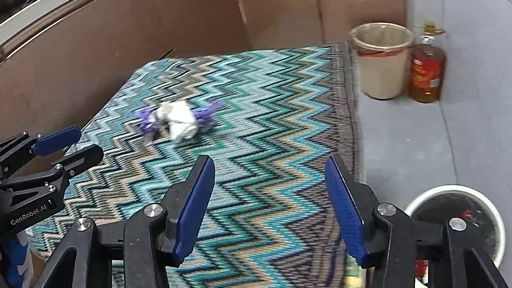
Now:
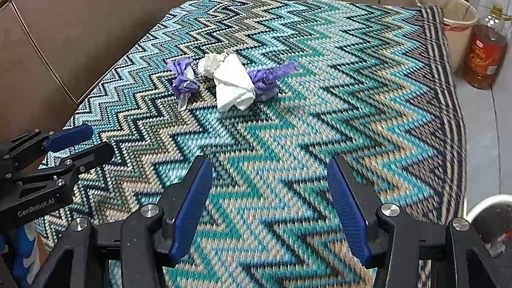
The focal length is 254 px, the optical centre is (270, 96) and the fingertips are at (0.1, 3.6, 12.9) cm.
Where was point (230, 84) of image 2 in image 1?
[180, 122]
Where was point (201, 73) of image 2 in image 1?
[161, 118]
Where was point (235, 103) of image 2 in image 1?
[184, 134]
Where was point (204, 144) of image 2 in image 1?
[165, 165]
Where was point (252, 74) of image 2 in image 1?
[195, 114]
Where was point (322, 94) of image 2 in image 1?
[246, 122]
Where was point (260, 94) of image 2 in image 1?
[201, 127]
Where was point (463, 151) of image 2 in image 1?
[356, 146]
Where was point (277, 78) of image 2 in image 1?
[214, 115]
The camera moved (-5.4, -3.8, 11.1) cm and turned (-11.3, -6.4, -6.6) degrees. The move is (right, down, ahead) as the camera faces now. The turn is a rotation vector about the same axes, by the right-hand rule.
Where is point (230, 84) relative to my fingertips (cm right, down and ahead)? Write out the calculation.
In image 1: (180, 122)
Lens distortion: small
Corrected for the turn = (180, 122) rotated by (11.3, 6.4, 6.6) degrees = (211, 63)
Disparity in y = 63 − 84 = -21 px
Pixels from centre = 63 − 96 = -33 px
Depth = (focal length × move down − pixels from centre × move ahead) / disparity = (254 × (-3.8) − (-33) × 11.1) / (-21) = (-965.2 − (-366.3)) / (-21) = -598.9 / (-21) = 28.5 cm
Right of the camera = (x − centre x) × depth / focal length = (230 − 270) × 28.5 / 254 = -4.5 cm
Down from the camera = (y − centre y) × depth / focal length = (84 − 96) × 28.5 / 254 = -1.3 cm
Offset = (right, down, depth) − fingertips = (-4.5, -1.3, 28.5) − (0.1, 3.6, 12.9) = (-4.6, -4.9, 15.6) cm
Would the fingertips close on that exact spot? no
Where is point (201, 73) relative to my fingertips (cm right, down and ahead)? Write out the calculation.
In image 1: (161, 118)
Lens distortion: too large to triangulate
Depth by eye ≈ 33.9 cm
Right of the camera ≈ -9.4 cm
Down from the camera ≈ -3.2 cm
Offset = (right, down, depth) − fingertips = (-9.4, -3.2, 33.9) − (0.1, 3.6, 12.9) = (-9.5, -6.8, 21.0) cm
Would the fingertips close on that exact spot? no
